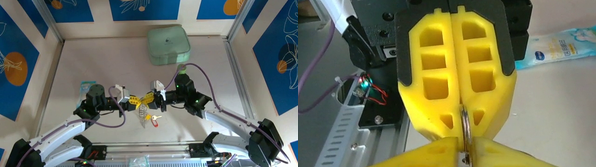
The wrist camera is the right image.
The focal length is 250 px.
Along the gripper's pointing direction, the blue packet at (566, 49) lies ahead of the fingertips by 34cm.
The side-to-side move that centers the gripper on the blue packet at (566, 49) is 18cm right.
